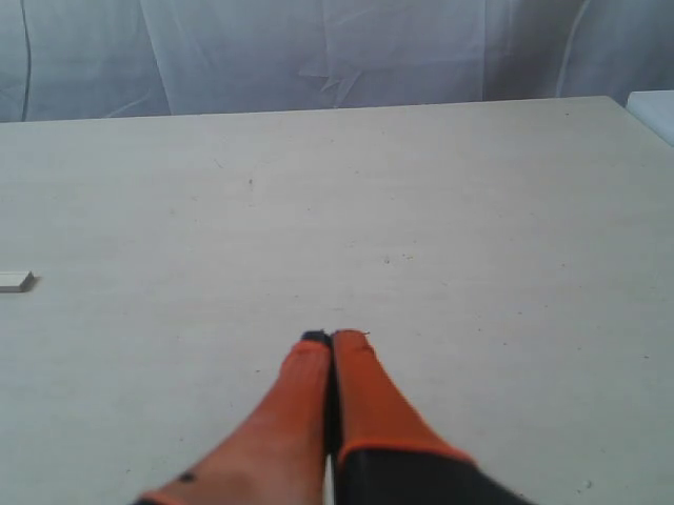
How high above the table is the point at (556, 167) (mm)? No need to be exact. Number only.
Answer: 0
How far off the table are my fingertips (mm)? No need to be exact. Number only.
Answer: 174
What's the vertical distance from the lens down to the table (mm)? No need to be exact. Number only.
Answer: 272
